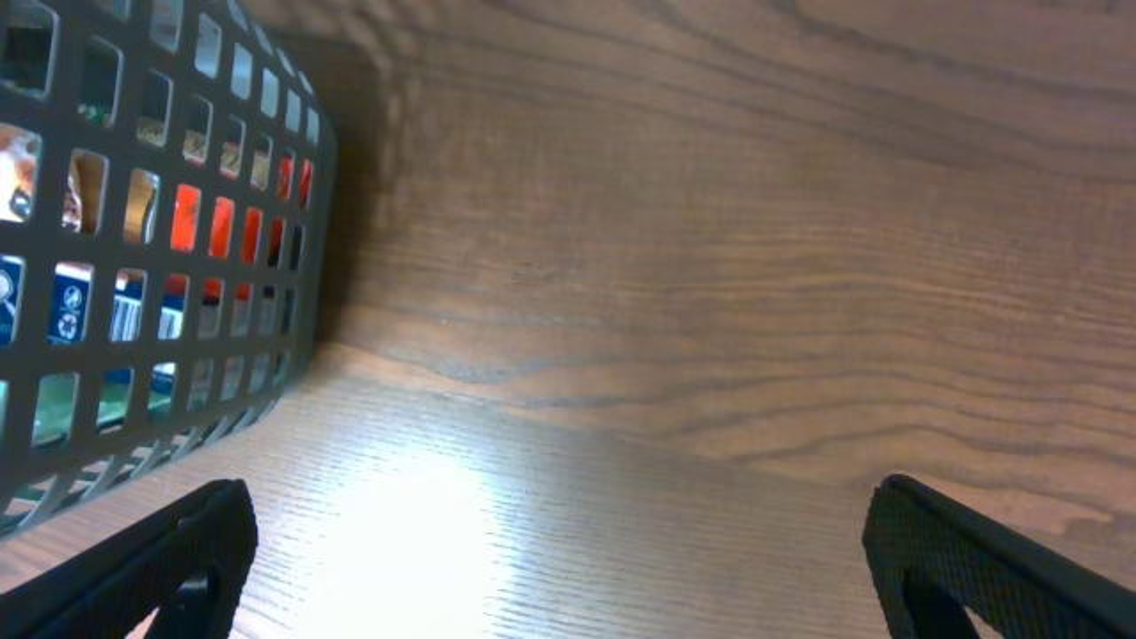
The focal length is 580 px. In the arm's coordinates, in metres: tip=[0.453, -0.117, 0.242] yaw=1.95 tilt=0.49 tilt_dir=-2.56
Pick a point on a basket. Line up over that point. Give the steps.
Basket: at (167, 141)
Where the gripper would land: (610, 396)
Error right in the image ≈ -0.158 m
Error up in the image ≈ 0.105 m
Image right, in the arm's axes = (cos(yaw), sin(yaw)) = (cos(1.95), sin(1.95)) = (-0.370, 0.929)
Image up, in the arm's axes = (-sin(yaw), cos(yaw)) = (-0.929, -0.370)
Move = error right * image right + error up * image up = -0.158 * (-0.370, 0.929) + 0.105 * (-0.929, -0.370) = (-0.039, -0.186) m
New position = tip + move = (0.453, -0.117) + (-0.039, -0.186) = (0.414, -0.303) m
Length of the move = sqrt((-0.039)^2 + (-0.186)^2) = 0.190 m
Already lined up (within 0.02 m)? 0.190 >= 0.02, so no
